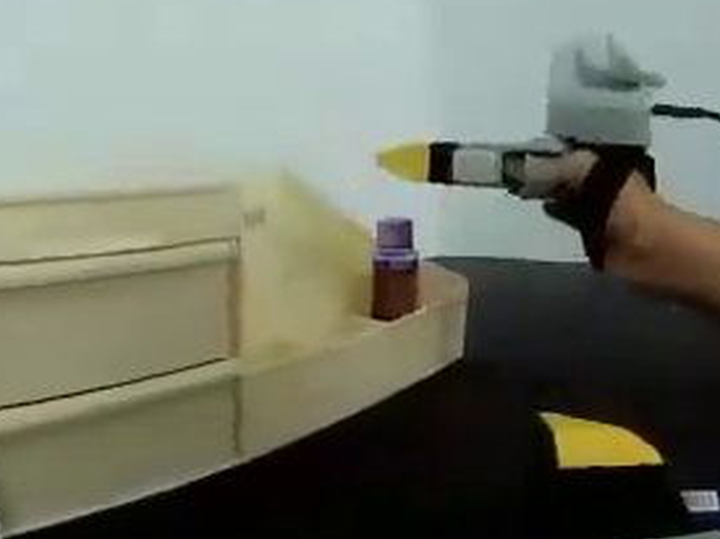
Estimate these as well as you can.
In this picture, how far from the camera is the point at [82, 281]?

7.8 in.

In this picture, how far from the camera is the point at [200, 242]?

9.3 in.

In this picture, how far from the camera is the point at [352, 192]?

28.4 in.

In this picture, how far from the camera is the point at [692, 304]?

11.9 in.

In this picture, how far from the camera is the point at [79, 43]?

16.6 in.

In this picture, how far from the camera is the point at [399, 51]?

30.0 in.

